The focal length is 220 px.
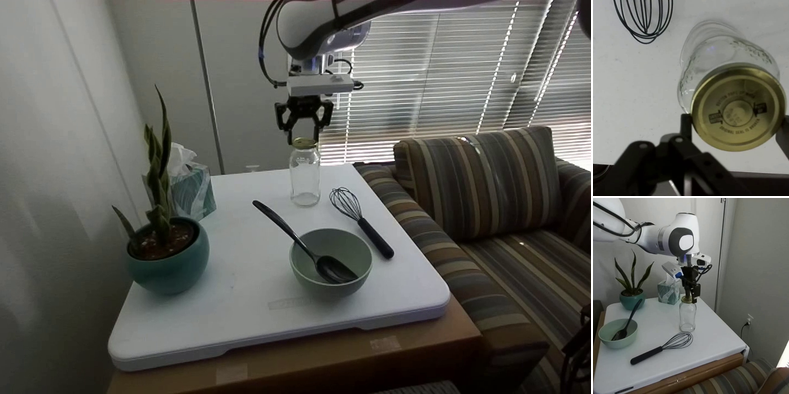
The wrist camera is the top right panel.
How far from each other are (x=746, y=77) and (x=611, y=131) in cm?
28.9

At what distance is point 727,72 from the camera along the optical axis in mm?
141

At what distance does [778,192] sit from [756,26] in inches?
9.94

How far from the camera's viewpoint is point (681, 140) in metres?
0.12

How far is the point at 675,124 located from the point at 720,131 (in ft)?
0.69

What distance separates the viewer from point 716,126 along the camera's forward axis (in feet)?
0.51

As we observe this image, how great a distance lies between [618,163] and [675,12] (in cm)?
23.5

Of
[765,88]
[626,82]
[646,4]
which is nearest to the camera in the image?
[765,88]

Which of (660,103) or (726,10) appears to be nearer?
(726,10)

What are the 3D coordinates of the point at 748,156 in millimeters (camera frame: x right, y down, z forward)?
(102, 104, 389)

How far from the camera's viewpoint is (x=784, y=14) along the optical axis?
0.942 feet

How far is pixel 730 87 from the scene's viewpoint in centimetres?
14.4

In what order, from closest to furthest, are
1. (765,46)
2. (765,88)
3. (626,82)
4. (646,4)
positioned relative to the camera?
(765,88) < (646,4) < (765,46) < (626,82)

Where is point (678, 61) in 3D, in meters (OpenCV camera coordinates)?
(-0.017, -0.051, 0.315)

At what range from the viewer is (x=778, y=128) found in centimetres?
15.3

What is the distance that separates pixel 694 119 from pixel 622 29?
20.1 cm

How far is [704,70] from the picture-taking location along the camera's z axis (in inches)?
6.19

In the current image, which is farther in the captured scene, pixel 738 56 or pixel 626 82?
pixel 626 82

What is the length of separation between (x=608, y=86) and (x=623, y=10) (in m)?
0.11

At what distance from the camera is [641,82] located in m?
0.33

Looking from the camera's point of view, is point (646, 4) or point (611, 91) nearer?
point (646, 4)

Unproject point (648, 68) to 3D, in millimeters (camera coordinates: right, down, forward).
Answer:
(-60, -42, 320)

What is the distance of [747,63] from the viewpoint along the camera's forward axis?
0.14m
